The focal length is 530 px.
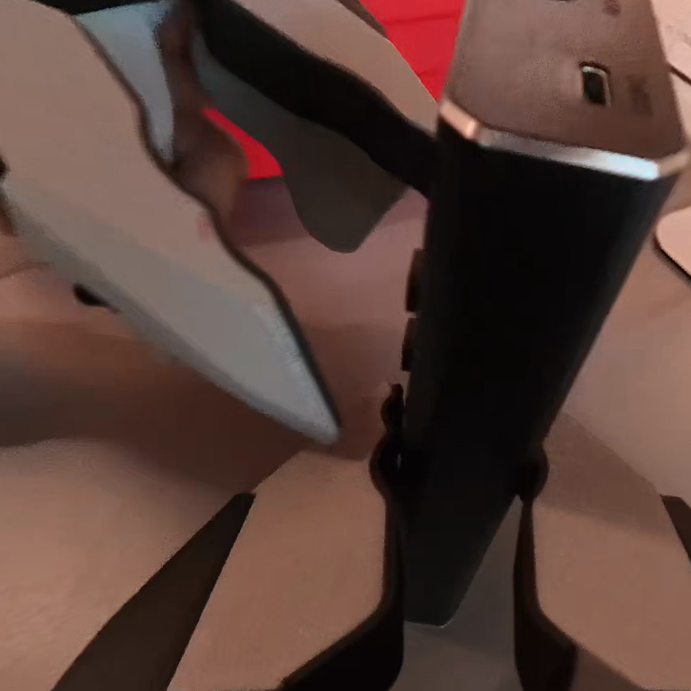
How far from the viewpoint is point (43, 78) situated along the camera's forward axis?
0.113 m

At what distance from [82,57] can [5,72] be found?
1.3 cm

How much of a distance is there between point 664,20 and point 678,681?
27.2cm

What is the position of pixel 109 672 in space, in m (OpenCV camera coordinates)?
(-0.028, 0.040, 0.067)

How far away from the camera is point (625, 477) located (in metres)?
0.087

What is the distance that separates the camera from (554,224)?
0.053m

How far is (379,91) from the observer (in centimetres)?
13.5

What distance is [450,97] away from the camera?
5.3 cm

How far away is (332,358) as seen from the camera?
25.5 centimetres

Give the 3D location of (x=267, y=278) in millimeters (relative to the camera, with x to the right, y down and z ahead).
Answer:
(-12, -10, 100)

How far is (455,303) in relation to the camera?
64 mm

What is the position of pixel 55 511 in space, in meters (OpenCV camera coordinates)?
(-0.101, 0.063, 0.213)

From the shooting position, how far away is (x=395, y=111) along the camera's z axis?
13.3 centimetres

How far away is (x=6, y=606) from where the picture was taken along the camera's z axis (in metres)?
0.190
